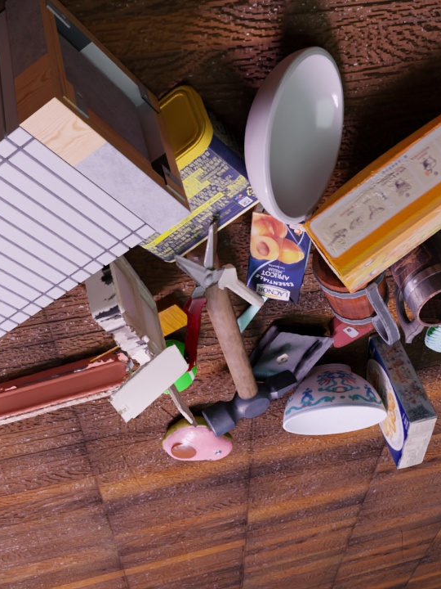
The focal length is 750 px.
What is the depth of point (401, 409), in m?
1.03
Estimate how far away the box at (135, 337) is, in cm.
74.8
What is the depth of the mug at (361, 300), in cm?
85.6
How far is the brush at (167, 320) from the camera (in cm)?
87.7
